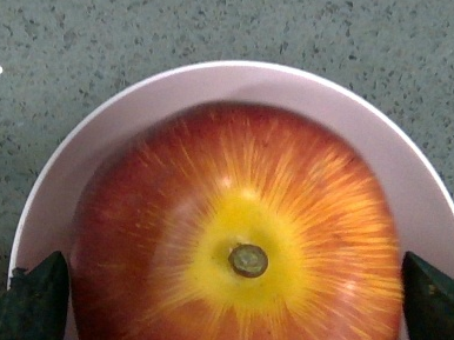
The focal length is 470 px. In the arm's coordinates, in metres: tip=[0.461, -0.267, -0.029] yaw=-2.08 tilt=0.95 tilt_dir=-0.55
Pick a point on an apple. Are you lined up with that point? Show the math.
Apple: at (238, 271)
Spot straight below the gripper: (231, 268)
Error right in the image ≈ -0.001 m
Error up in the image ≈ -0.004 m
Image right, in the arm's axes = (cos(yaw), sin(yaw)) = (cos(-2.08), sin(-2.08)) = (-0.487, -0.873)
Image up, in the arm's axes = (-sin(yaw), cos(yaw)) = (0.873, -0.487)
Move = error right × image right + error up × image up = -0.001 × (-0.487, -0.873) + (-0.004) × (0.873, -0.487) = (-0.003, 0.003) m
New position = tip + move = (0.461, -0.267) + (-0.003, 0.003) = (0.458, -0.264) m
Length of the move = √((-0.003)² + 0.003²) = 0.004 m
Lined up (within 0.02 m)? 0.004 < 0.02, so yes
